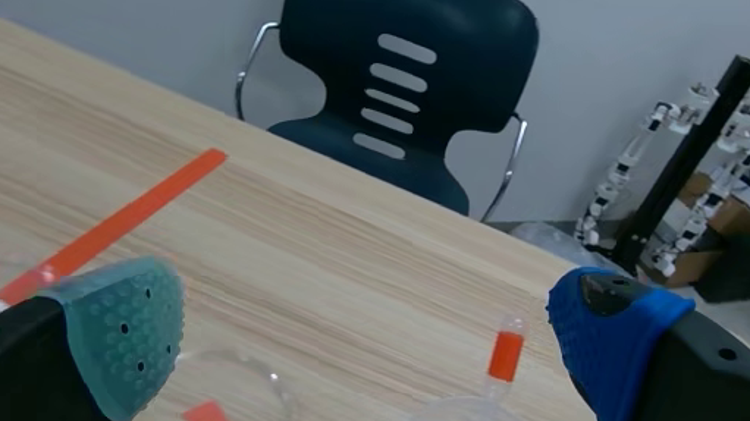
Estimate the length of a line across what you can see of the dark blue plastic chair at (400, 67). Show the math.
Physical size ≈ 46.5 cm
Opposite edges: (280, 16), (523, 120)
Size in pixels = √((523 − 280)² + (120 − 16)²) = 264 px
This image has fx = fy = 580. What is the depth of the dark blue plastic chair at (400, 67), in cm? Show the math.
Depth = focal length × physical size / size in pixels = 580 × 46.5 / 264 = 102.2 cm
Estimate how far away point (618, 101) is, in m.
1.635
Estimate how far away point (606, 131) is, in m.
1.705
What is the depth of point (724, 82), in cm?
153.9
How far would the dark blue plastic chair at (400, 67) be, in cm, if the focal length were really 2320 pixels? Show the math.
Depth = focal length × physical size / size in pixels = 2320 × 46.5 / 264 = 408.6 cm
